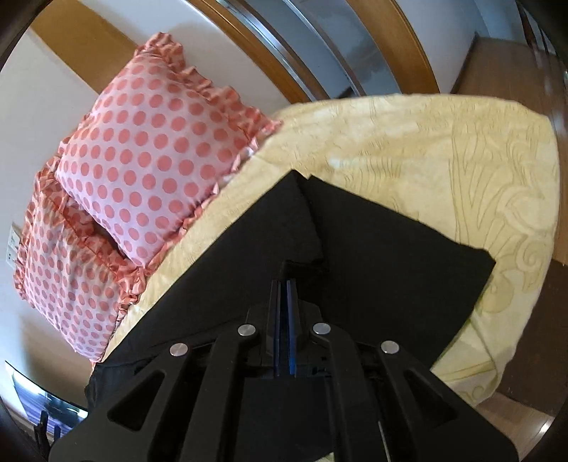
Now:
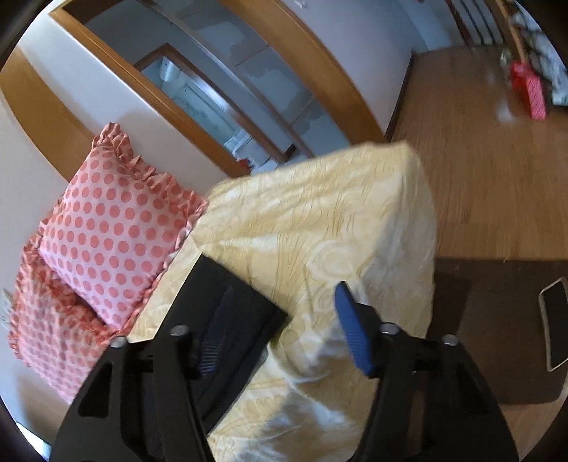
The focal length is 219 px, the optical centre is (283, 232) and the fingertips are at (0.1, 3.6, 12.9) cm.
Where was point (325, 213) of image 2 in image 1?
[496, 154]
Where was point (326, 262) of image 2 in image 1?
[521, 212]
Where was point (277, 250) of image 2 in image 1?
[450, 182]
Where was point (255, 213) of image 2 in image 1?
[380, 134]
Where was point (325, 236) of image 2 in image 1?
[513, 180]
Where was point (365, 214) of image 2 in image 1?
[541, 171]
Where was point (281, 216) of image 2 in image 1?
[433, 142]
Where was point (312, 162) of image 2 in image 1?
[451, 97]
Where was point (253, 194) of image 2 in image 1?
[364, 115]
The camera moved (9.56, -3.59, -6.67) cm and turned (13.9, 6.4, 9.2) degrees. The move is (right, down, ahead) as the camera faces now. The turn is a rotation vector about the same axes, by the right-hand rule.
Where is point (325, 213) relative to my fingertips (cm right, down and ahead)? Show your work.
Match in image 1: (496, 154)
Lens distortion: too large to triangulate
Depth ≈ 18.4 cm
Right of the camera = (x − centre x) × depth / focal length = (325 − 283) × 18.4 / 219 = 3.5 cm
Down from the camera = (y − centre y) × depth / focal length = (213 − 232) × 18.4 / 219 = -1.6 cm
From the fingertips = (right, down, depth) − fingertips = (3.5, -1.6, 18.4) − (0.1, 3.6, 12.9) = (3.4, -5.2, 5.5) cm
Between the fingers? no
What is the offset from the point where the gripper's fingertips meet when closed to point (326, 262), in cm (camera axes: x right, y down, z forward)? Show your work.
Match in image 1: (521, 212)
Lens distortion: too large to triangulate
Depth ≈ 15.1 cm
Right of the camera = (x − centre x) × depth / focal length = (326 − 283) × 15.1 / 219 = 3.0 cm
Down from the camera = (y − centre y) × depth / focal length = (262 − 232) × 15.1 / 219 = 2.1 cm
From the fingertips = (right, down, depth) − fingertips = (3.0, 2.1, 15.1) − (0.1, 3.6, 12.9) = (2.9, -1.5, 2.2) cm
Between the fingers? no
